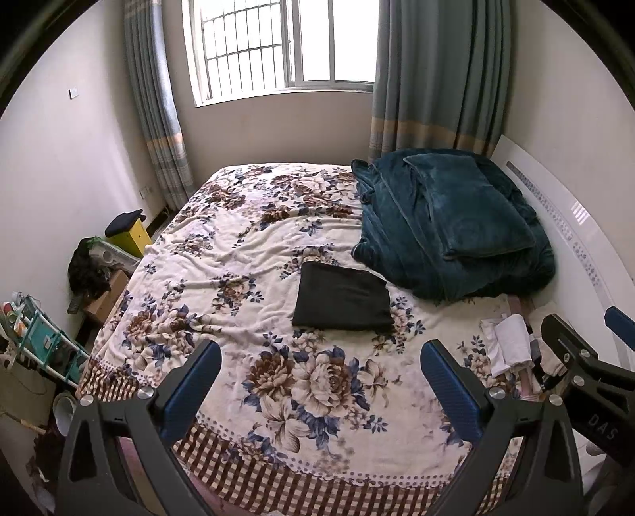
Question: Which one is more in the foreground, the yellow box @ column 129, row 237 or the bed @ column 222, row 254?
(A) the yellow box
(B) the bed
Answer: B

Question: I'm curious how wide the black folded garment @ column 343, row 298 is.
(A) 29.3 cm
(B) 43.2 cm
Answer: A

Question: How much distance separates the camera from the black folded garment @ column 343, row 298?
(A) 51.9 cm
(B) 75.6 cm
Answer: B

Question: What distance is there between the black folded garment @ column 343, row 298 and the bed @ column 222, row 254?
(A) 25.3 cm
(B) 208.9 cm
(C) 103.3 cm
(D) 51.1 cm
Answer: D

